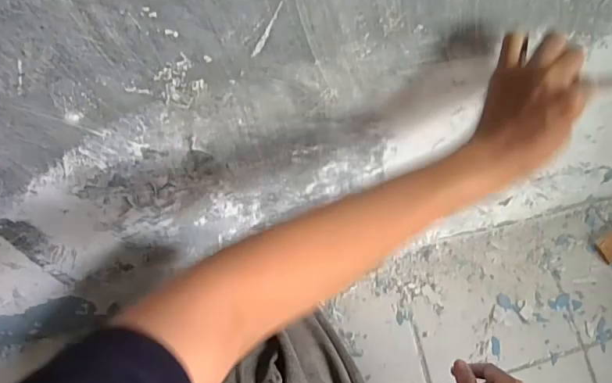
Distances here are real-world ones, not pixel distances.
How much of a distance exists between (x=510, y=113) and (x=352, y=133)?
0.150 meters

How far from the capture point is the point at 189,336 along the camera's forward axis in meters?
0.229

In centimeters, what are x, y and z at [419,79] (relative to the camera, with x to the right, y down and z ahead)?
(9.4, -9.5, 38.7)

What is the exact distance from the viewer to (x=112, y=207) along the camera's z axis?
44.1 centimetres

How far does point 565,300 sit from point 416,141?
0.308 m

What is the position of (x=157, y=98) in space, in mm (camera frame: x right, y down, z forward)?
(-111, -73, 352)

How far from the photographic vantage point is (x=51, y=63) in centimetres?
29.7

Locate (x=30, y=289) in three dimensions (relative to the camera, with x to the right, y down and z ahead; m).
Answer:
(-0.349, 0.114, 0.531)

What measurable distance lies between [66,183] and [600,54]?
507 millimetres

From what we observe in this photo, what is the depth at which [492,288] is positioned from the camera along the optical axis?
57.7 centimetres

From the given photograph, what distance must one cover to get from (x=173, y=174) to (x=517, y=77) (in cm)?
29.8

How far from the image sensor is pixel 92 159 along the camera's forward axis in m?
0.386

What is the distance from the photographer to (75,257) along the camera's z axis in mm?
495

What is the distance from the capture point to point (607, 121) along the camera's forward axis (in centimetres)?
46.7

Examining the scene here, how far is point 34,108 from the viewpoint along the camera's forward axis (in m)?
0.325

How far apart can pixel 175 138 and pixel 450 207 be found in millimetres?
226

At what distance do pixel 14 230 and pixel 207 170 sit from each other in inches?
8.64

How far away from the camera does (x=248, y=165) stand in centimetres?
43.8
